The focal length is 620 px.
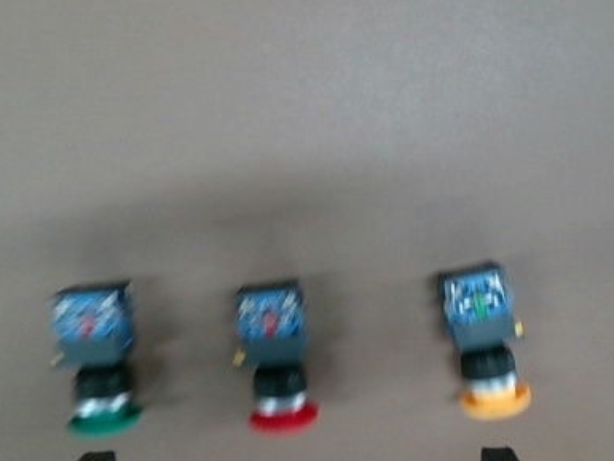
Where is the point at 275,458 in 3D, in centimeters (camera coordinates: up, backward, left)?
(-13.7, -37.1, 1.9)

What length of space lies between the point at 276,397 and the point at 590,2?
0.901 feet

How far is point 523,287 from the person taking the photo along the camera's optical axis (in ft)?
1.154

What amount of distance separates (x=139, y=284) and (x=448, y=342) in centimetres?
18.2

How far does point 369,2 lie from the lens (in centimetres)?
33.1

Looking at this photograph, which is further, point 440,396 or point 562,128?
point 440,396

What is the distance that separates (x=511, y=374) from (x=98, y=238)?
24.3 centimetres

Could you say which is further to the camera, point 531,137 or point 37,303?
point 37,303

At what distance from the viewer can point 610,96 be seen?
334mm

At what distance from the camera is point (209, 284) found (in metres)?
0.357

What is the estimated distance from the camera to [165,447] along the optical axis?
0.372m

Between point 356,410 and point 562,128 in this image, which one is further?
point 356,410

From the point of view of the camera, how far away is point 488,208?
1.134 ft

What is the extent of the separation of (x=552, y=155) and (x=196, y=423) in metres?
0.258

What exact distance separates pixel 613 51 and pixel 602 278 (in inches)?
5.03

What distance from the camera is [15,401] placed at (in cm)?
37.1

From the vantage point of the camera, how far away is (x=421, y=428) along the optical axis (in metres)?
0.365

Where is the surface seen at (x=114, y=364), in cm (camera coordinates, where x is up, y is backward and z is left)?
(-7.5, -34.9, 10.7)

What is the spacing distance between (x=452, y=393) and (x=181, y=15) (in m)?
0.264

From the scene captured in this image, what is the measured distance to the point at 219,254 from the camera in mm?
354

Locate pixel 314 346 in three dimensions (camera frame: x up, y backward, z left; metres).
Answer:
(-0.068, -0.361, -0.005)
